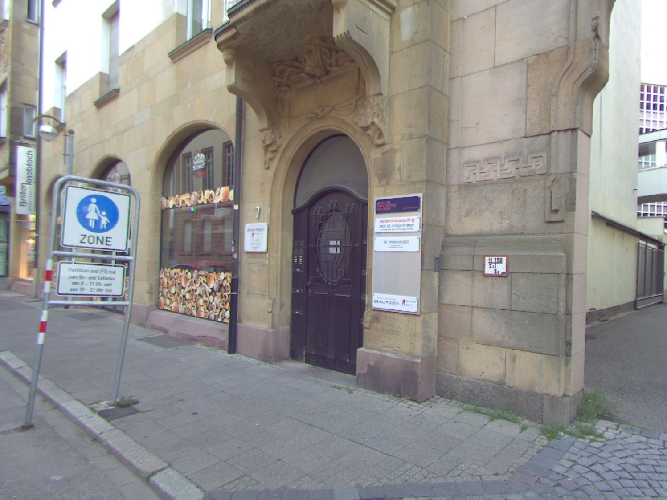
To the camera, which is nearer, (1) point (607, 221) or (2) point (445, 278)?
(2) point (445, 278)

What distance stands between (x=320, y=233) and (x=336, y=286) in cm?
124

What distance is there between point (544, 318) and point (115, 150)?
995cm

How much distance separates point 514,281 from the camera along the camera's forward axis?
4032 mm

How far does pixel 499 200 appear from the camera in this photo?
4290 mm

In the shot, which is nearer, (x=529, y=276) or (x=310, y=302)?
(x=529, y=276)

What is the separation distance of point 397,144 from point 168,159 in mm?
6234

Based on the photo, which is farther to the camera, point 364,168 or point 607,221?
point 607,221

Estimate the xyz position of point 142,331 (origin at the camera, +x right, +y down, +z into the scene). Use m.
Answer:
(-3.45, 1.43, 8.15)

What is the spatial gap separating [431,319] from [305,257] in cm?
218

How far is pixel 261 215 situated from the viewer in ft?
21.0

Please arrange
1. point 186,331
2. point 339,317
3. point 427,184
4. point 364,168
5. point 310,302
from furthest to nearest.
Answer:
point 186,331 → point 310,302 → point 339,317 → point 364,168 → point 427,184

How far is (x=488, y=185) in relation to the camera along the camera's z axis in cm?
439

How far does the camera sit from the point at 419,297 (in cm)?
448

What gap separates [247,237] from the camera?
6.62 metres

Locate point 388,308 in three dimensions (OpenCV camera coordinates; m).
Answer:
(0.59, 0.61, 4.70)

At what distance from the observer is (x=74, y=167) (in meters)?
12.5

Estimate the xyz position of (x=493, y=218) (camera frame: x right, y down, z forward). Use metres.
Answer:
(1.60, -0.30, 4.30)

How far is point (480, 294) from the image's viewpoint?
4.27m

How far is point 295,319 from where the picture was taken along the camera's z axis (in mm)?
6302

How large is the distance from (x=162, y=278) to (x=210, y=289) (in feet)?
6.00

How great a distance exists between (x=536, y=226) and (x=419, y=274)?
120 cm

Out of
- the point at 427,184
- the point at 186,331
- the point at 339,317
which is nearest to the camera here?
the point at 427,184
